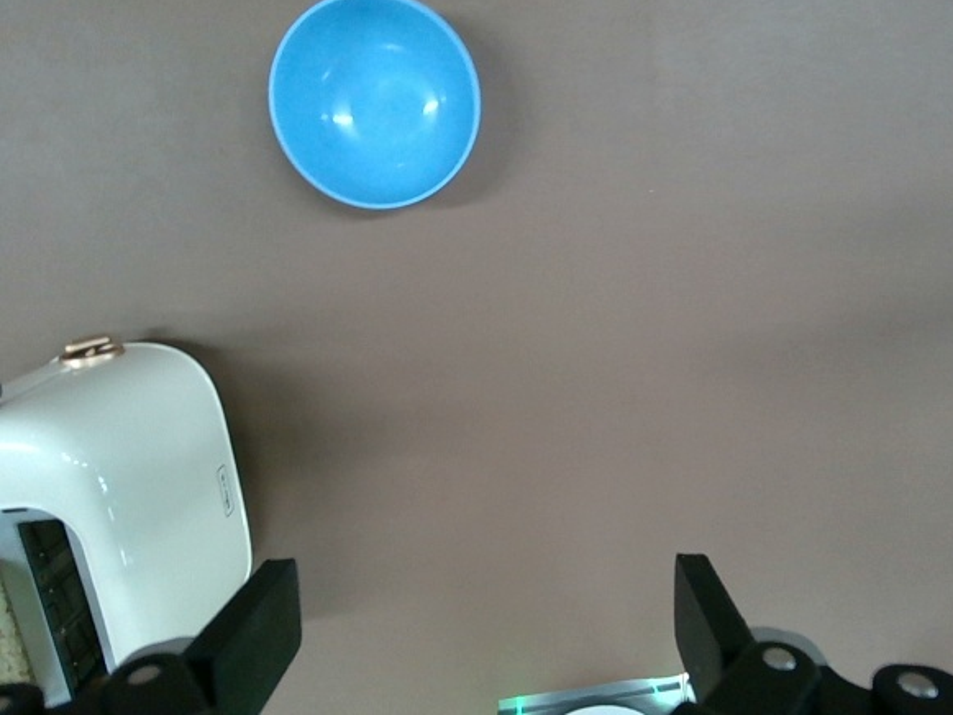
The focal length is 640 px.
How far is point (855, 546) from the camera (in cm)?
58.4
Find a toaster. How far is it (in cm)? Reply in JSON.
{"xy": [113, 504], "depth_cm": 34.9}
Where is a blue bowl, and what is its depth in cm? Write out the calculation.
Position in the image: (374, 97)
Edges: (268, 100), (481, 100)
Apparent size = 481 - 268 = 213 px
True size ≈ 13.6 cm
Distance = focal length × true size / apparent size = 640 × 13.6 / 213 = 40.9 cm
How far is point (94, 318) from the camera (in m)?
0.486
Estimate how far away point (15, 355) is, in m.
0.490
